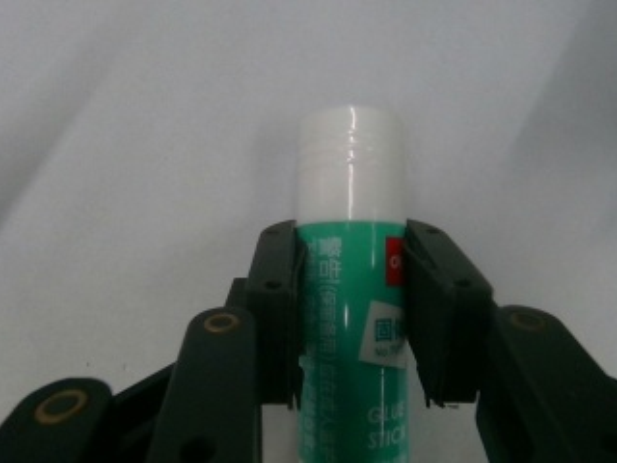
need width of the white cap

0.8 inches

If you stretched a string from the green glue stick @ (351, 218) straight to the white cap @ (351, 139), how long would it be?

0.6 inches

